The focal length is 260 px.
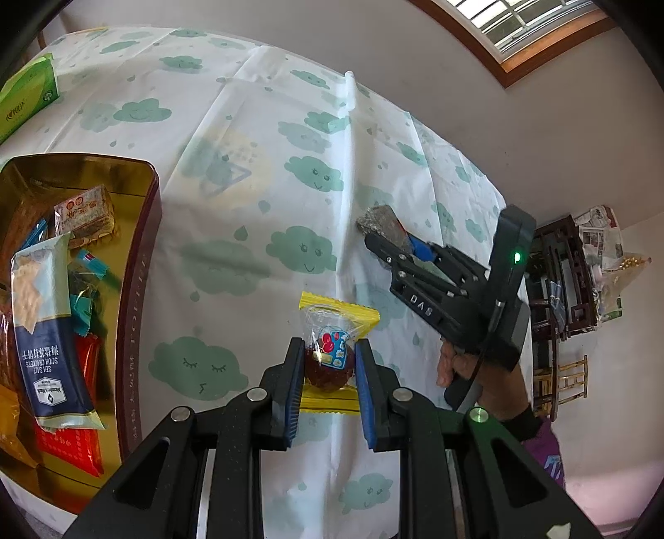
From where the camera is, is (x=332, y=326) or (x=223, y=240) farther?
(x=223, y=240)

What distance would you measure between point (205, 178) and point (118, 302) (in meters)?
0.127

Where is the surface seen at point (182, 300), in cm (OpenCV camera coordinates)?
(-10.7, 1.4, 16.1)

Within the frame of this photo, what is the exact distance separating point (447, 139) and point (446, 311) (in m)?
1.342

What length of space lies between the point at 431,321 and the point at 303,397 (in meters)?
0.114

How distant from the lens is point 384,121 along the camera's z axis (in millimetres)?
365

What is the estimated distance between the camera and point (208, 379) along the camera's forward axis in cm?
15.6

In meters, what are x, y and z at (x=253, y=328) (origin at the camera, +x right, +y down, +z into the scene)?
(-0.058, 0.035, 0.184)

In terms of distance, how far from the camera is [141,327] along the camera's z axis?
140mm

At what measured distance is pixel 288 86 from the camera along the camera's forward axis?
0.277 metres

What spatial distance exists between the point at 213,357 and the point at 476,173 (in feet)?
2.193

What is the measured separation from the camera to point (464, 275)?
231mm

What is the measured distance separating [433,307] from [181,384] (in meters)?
0.189

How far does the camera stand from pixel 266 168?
226 millimetres

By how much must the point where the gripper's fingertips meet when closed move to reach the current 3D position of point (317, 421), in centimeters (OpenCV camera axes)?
(-1.1, 8.0, 5.6)

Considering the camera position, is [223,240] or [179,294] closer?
[179,294]

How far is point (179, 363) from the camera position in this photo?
5.87 inches

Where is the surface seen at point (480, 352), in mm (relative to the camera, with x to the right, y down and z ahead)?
(117, 56, 171)

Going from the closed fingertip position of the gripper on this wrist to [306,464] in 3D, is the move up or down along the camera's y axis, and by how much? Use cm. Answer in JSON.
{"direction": "down", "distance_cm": 11.5}

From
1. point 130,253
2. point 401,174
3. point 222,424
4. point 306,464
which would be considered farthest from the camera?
point 401,174

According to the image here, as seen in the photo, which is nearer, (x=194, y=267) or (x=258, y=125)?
(x=194, y=267)

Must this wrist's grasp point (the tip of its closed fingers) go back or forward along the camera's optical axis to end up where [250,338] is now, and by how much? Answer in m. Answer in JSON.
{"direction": "forward", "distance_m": 0.050}

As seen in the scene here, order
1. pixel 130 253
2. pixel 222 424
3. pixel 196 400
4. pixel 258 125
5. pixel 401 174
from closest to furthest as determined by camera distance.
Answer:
pixel 222 424, pixel 130 253, pixel 196 400, pixel 258 125, pixel 401 174

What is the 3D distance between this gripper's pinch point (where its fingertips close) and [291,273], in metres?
0.097

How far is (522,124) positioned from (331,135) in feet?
4.414

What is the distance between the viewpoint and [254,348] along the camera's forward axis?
0.180m

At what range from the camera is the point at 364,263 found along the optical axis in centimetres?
25.4
